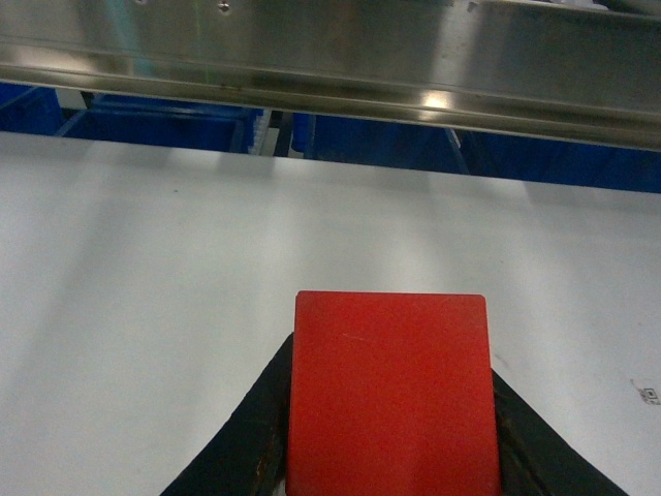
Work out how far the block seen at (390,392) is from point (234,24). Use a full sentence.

The direct distance between the block seen at (390,392) and point (234,24) works out to 311 mm.

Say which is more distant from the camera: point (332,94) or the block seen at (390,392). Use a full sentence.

Given point (332,94) and the block seen at (390,392), the farther one from the lens is point (332,94).

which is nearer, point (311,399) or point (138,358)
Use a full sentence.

Point (311,399) and point (138,358) differ in depth, and the closer of them is point (311,399).

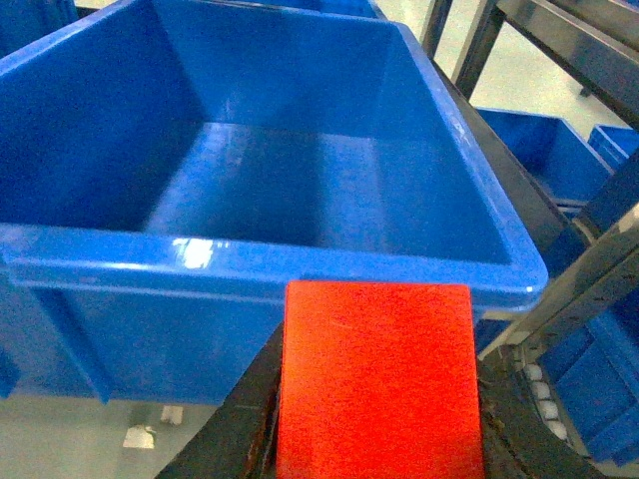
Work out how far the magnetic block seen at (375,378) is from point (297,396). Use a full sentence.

The direct distance between the magnetic block seen at (375,378) and point (297,396) works out to 14 mm.

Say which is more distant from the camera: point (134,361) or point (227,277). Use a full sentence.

Given point (134,361) and point (227,277), the farther one from the lens is point (134,361).

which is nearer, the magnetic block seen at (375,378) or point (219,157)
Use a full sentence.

The magnetic block seen at (375,378) and point (219,157) differ in depth, and the closer of them is the magnetic block seen at (375,378).

